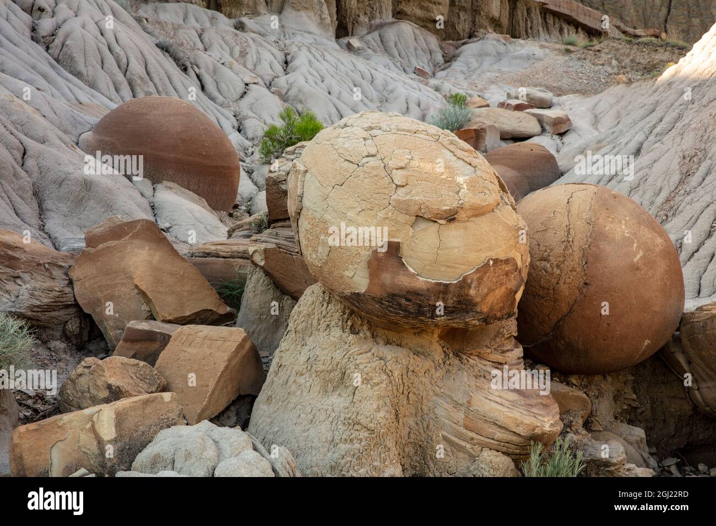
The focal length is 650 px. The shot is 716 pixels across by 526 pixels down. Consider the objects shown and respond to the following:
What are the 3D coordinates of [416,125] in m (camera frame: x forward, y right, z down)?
(3.29, 0.29, -0.70)

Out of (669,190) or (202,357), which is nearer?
(202,357)

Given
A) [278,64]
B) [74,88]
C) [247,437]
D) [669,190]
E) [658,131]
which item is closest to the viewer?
[247,437]

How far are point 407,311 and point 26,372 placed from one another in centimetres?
252

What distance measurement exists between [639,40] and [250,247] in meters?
21.3

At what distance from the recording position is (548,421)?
3156 millimetres

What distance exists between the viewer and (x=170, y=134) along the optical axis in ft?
25.8

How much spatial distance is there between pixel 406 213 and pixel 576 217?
4.31 feet

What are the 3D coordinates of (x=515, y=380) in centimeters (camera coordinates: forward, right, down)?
(335, 81, 60)

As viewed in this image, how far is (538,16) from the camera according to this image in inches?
1054

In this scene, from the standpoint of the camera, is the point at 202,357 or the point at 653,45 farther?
the point at 653,45

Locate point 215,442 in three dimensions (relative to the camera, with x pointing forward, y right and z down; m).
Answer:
(2.89, -0.63, 0.80)

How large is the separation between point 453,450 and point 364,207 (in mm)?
1266

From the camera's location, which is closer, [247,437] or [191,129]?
[247,437]

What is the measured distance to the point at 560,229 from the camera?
3715mm

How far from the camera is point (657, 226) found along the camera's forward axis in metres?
3.90

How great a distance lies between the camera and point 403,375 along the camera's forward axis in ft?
10.6

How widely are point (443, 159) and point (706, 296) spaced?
106 inches

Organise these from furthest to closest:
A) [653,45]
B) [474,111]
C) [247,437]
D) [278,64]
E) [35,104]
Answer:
1. [653,45]
2. [278,64]
3. [474,111]
4. [35,104]
5. [247,437]

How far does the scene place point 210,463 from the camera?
270 cm

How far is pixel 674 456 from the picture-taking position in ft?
14.1

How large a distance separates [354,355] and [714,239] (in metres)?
3.40

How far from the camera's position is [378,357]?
10.7ft
